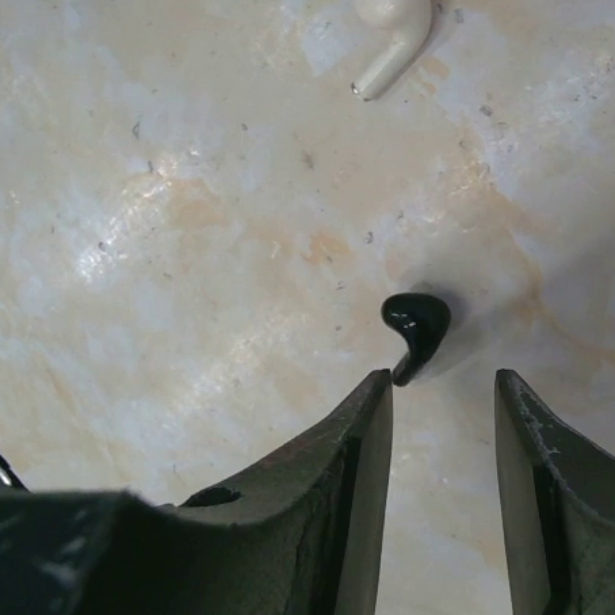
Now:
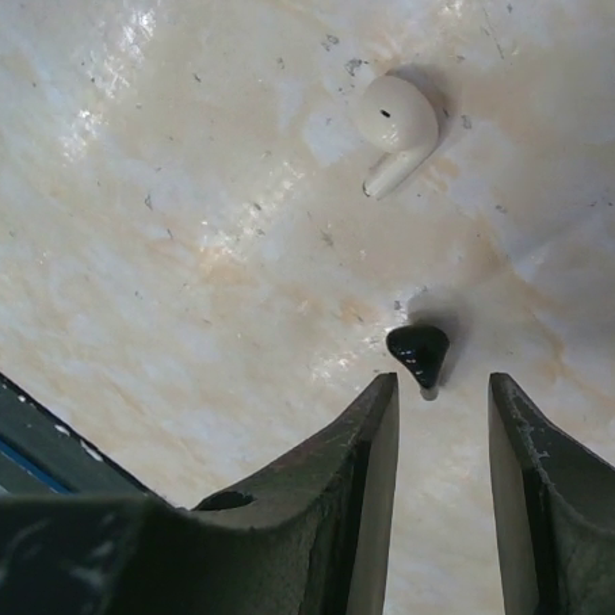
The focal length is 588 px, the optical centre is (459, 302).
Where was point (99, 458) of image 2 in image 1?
[8, 481]
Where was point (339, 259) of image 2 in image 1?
[317, 183]
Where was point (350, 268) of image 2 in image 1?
[326, 195]
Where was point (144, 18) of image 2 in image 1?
out of view
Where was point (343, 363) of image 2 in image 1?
[304, 320]
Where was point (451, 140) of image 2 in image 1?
[443, 36]
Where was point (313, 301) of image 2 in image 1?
[283, 239]
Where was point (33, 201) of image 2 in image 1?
[21, 137]
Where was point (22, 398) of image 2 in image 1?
out of view
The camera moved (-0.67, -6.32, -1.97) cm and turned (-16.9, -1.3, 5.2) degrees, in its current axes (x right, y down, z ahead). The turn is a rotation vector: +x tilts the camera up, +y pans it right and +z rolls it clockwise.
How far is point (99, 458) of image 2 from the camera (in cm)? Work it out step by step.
In image 1: (8, 481)
Lens distortion: too large to triangulate
Depth by eye ≈ 30.5 cm
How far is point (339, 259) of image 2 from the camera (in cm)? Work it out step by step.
In image 1: (317, 183)
Lens distortion: small
Corrected for the turn = (317, 183) rotated by (16.9, 1.3, -5.2) degrees = (297, 1)
Shift in y = 1 − 259 = -258 px
Pixels from centre = 1 − 302 = -301 px
Depth = (focal length × move down − pixels from centre × move ahead) / shift = (588 × (-6.32) − (-301) × (-1.97)) / (-258) = (-3716.16 − 592.97) / (-258) = -4309.13 / (-258) = 16.7 cm
